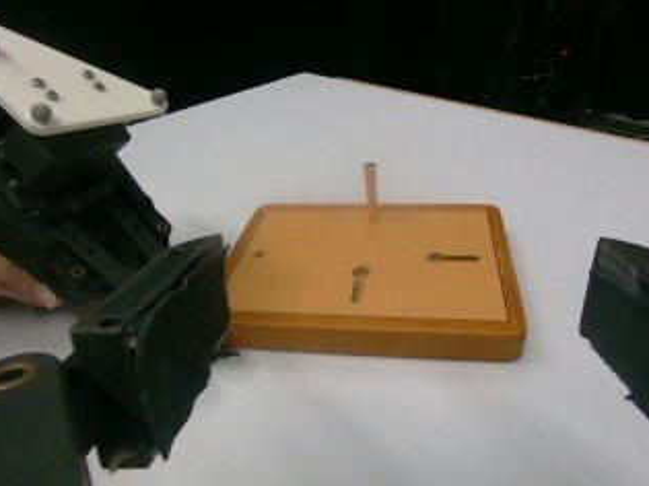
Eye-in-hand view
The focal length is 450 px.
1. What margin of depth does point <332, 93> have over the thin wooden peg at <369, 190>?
Estimated 12.7 in.
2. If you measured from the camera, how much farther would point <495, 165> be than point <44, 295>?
That's about 6.5 in.
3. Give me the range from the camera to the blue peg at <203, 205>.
This photo doesn't show any blue peg.
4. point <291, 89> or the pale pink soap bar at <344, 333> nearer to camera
This photo doesn't show any pale pink soap bar.
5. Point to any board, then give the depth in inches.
<378, 266>, 10.2 in
